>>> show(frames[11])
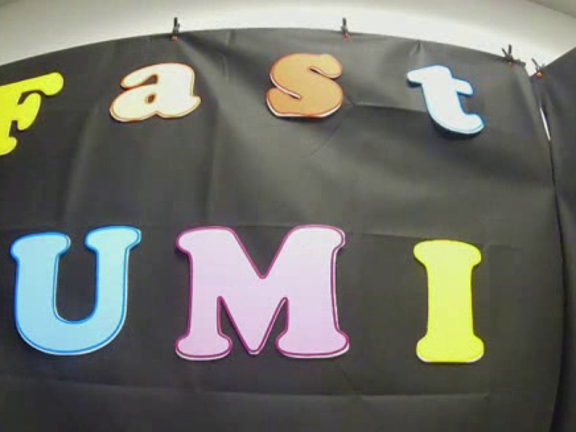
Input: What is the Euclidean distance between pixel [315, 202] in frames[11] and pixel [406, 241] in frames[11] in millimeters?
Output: about 231 mm
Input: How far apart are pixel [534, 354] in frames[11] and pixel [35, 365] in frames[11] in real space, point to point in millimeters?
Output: about 1179 mm
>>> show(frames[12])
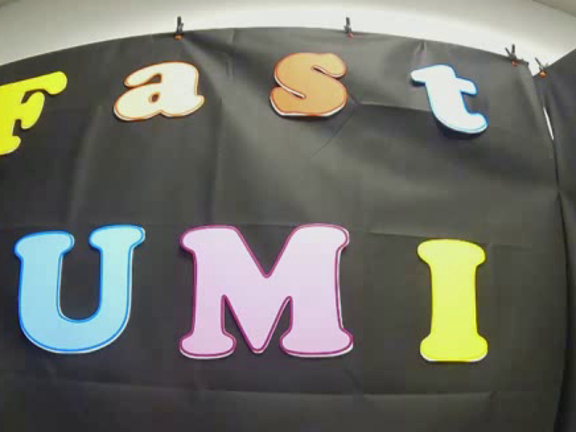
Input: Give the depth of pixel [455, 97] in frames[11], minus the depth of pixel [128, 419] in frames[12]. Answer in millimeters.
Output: 330 mm
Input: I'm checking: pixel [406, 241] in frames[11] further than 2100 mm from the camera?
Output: no
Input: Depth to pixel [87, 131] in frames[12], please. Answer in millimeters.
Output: about 1067 mm
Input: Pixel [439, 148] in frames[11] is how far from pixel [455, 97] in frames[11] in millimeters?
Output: about 220 mm
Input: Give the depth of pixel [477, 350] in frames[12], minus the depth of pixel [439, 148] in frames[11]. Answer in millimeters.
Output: -201 mm
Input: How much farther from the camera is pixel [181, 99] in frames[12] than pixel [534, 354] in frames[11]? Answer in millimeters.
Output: 290 mm
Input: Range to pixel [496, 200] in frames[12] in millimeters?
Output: about 976 mm
